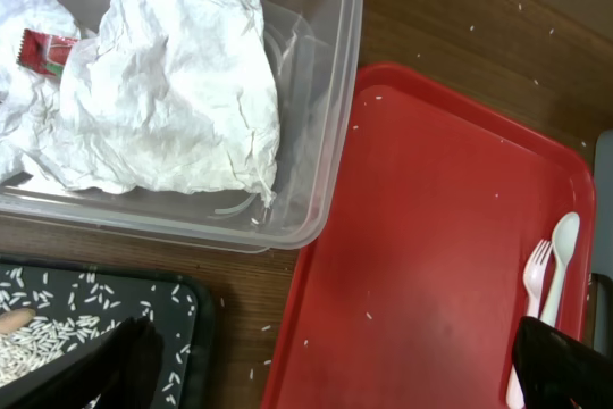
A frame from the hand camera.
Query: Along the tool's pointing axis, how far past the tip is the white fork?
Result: 22.0 centimeters
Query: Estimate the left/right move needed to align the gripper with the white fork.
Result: right 19.0 centimeters
